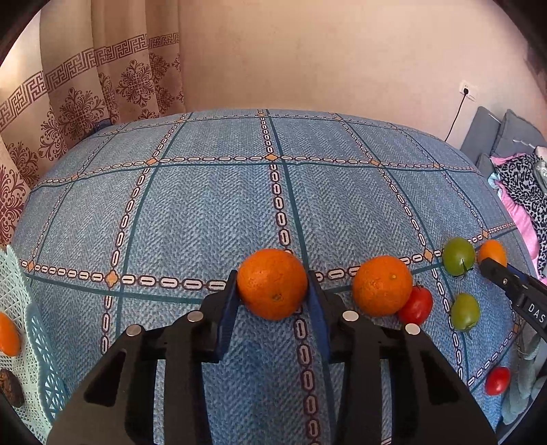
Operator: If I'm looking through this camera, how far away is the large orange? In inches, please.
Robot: 3.8 in
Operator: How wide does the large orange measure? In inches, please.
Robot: 1.4 in
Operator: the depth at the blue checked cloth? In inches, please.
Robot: 6.2 in
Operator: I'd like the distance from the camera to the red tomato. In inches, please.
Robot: 4.0 in
